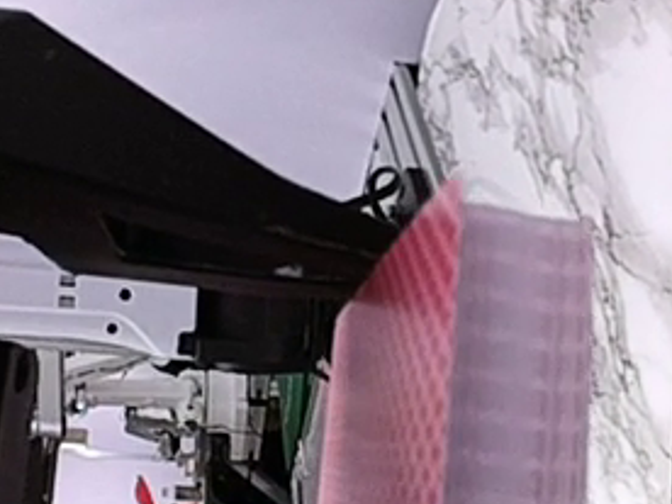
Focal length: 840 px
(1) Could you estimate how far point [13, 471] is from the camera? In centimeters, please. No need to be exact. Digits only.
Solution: 14
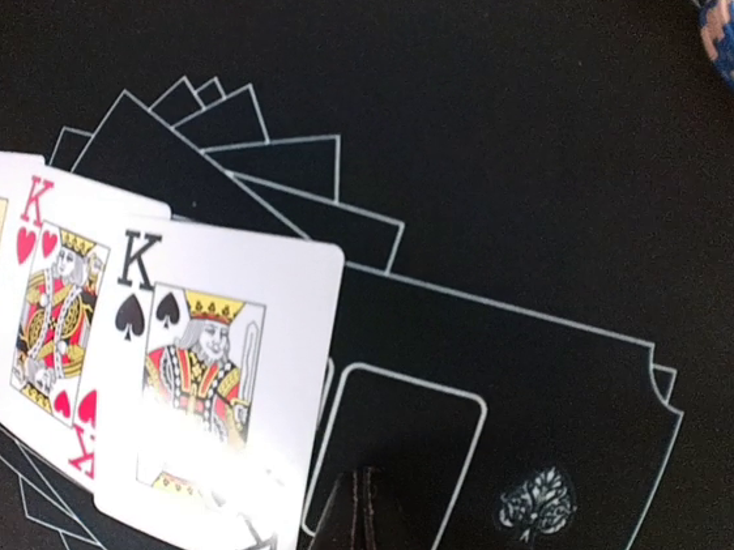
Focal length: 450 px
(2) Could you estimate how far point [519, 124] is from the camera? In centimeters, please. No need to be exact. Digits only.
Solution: 10
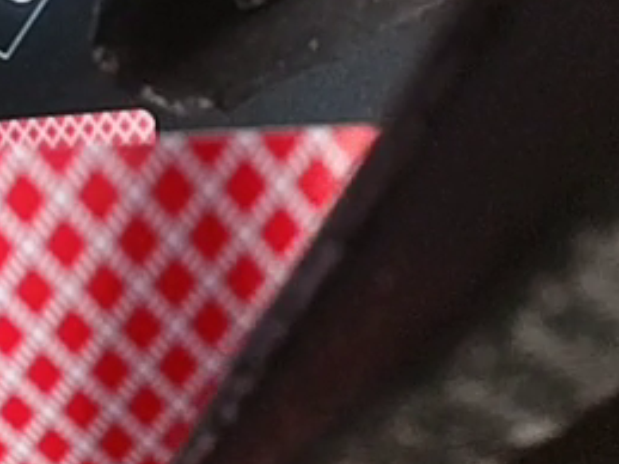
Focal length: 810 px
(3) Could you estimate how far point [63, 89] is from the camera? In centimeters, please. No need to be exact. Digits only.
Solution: 16
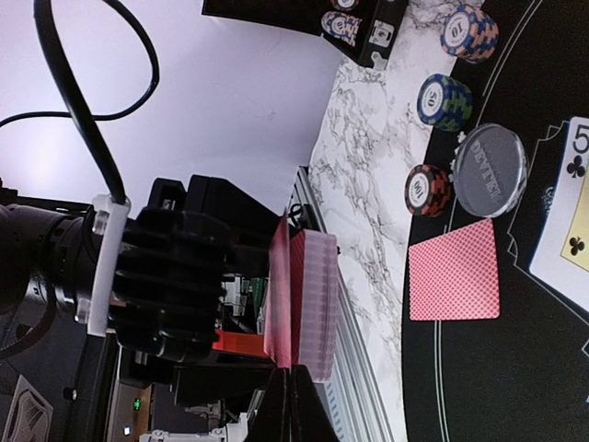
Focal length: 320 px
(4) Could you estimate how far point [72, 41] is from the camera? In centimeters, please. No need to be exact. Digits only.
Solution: 44
